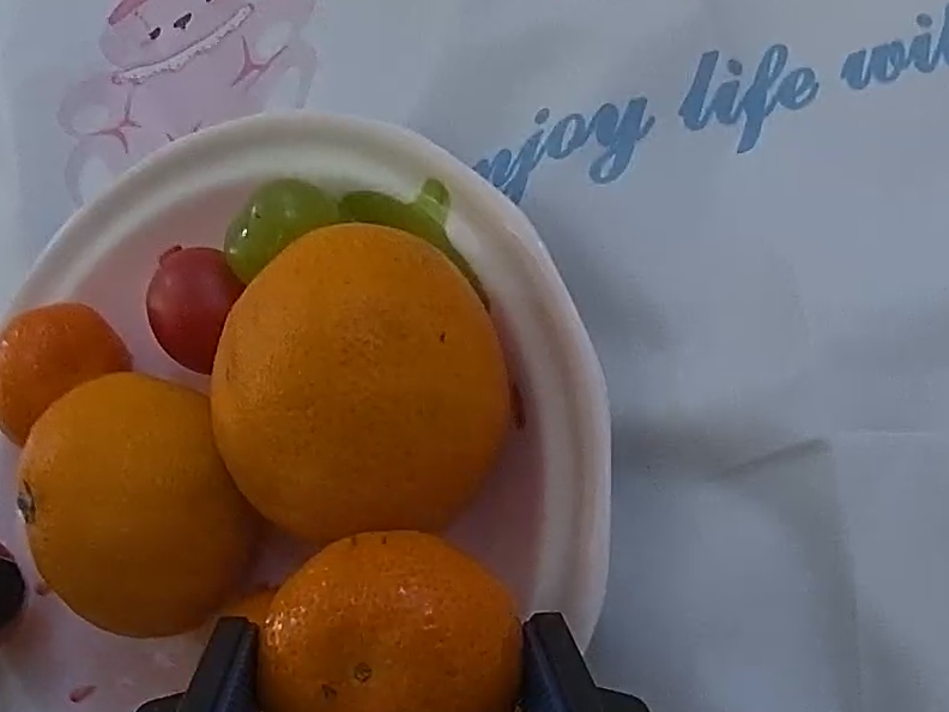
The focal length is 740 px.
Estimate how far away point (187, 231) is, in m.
0.199
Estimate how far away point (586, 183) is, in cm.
14.9
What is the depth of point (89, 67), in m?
0.246
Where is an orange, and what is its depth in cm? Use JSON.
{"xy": [360, 384], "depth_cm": 12.2}
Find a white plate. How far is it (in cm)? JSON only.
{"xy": [539, 519], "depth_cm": 13.9}
